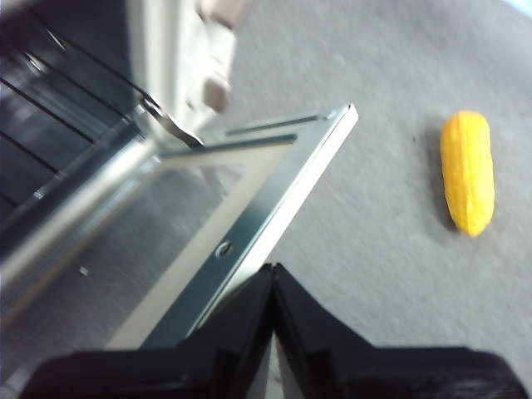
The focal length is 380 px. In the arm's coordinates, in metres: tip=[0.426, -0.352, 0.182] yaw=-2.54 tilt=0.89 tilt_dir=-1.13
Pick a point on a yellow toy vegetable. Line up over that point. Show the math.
Yellow toy vegetable: at (464, 143)
Going straight down, the gripper lands at: (227, 356)
Offset right in the picture: about 0.213 m
Offset up in the picture: about 0.192 m
Picture right, in the arm's axes = (cos(yaw), sin(yaw)) = (cos(-2.54), sin(-2.54)) = (-0.824, -0.566)
Picture up, in the arm's axes = (-sin(yaw), cos(yaw)) = (0.566, -0.824)
Move = offset right * picture right + offset up * picture up = 0.213 * (-0.824, -0.566) + 0.192 * (0.566, -0.824) = (-0.067, -0.279) m
New position = tip + move = (0.426, -0.352) + (-0.067, -0.279) = (0.359, -0.631) m
Length of the move = sqrt((-0.067)^2 + (-0.279)^2) = 0.287 m
Lined up already (within 0.02 m)? 0.287 >= 0.02, so no
